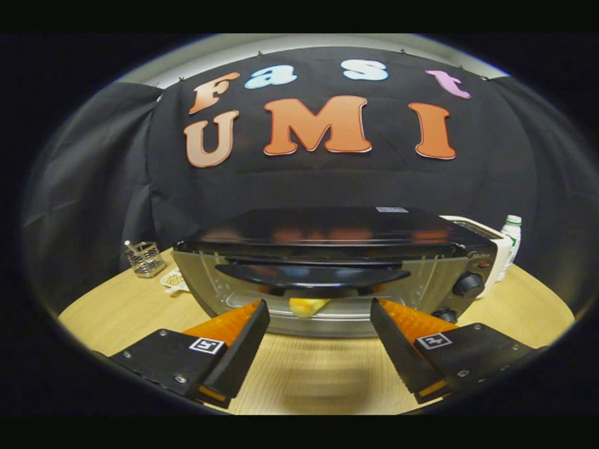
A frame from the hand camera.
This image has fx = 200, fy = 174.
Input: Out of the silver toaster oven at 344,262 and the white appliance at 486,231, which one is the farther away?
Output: The white appliance
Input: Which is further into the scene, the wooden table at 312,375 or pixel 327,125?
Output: Pixel 327,125
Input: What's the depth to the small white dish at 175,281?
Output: 44.2 centimeters
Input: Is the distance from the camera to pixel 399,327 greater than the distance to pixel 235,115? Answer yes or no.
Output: No
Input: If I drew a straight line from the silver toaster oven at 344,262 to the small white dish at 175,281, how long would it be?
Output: 47.0 centimeters
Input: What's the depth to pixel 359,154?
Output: 66.1 centimeters
